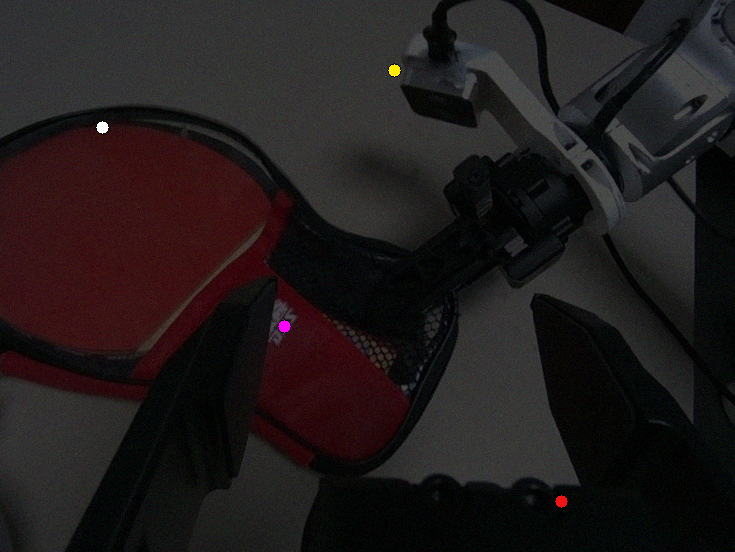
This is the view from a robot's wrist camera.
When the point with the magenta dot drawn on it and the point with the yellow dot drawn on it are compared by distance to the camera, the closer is the point with the magenta dot drawn on it.
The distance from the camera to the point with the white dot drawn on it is 300 millimeters.
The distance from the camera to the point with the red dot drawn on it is 61 millimeters.
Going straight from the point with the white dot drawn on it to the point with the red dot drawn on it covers 340 millimeters.
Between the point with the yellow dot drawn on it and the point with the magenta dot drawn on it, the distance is 304 millimeters.
